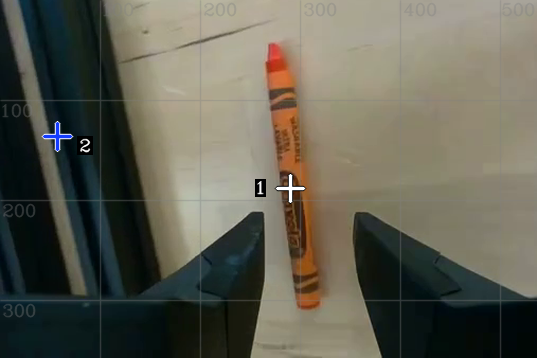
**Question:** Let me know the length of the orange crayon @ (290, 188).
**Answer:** 8.6 cm

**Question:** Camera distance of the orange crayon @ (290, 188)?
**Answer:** 10.8 cm

